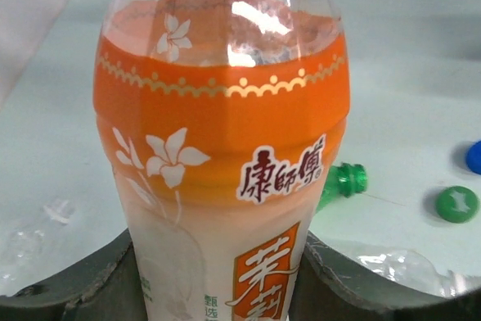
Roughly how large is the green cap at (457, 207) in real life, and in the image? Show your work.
Physical span ≈ 3.0 cm
Edges: (457, 186), (457, 223)
Apparent span = 223 - 186 = 37 px
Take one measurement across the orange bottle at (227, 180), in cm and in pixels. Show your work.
Physical span ≈ 4.7 cm
Edges: (116, 180), (323, 180)
Apparent span = 323 - 116 = 207 px
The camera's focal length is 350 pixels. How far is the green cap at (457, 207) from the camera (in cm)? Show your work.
Depth = focal length · physical span / apparent span = 350 · 3.0 / 37 = 28.4 cm
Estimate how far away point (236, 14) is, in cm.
6.1
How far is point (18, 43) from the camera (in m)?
0.600
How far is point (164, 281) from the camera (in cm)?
9.4
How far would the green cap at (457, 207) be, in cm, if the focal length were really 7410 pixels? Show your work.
Depth = focal length · physical span / apparent span = 7410 · 3.0 / 37 = 600.8 cm
